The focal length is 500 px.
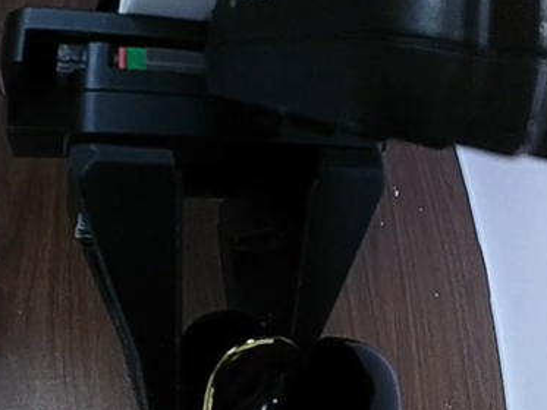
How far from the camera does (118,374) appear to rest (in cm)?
34.9

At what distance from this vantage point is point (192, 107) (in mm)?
94

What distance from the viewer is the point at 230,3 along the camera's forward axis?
0.196ft

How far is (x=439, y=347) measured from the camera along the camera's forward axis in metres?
0.574

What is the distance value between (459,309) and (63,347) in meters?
0.493

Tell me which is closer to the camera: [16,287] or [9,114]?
[9,114]

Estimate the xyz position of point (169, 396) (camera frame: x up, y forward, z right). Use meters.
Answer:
(-0.042, 0.101, -0.022)

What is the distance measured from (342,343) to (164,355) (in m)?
0.037

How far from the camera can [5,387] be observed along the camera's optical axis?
11.67 inches

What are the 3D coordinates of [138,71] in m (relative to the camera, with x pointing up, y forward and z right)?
(0.026, 0.090, -0.026)

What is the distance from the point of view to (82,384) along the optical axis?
0.331 metres

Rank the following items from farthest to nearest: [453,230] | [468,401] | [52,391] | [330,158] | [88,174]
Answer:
[453,230] > [468,401] > [52,391] > [330,158] > [88,174]

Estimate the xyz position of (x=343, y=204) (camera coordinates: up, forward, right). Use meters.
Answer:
(0.000, 0.108, 0.015)

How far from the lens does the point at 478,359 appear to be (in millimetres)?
616

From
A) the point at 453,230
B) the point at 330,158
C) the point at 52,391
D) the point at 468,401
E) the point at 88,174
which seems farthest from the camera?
the point at 453,230

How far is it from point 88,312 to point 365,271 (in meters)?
0.301

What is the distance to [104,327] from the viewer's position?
13.94 inches

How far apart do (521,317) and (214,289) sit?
1.580 ft

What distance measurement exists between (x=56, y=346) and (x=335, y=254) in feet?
0.957

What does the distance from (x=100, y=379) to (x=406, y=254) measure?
15.11 inches

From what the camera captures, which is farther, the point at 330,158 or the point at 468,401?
the point at 468,401

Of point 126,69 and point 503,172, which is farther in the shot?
point 503,172

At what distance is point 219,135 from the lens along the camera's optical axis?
3.78 inches
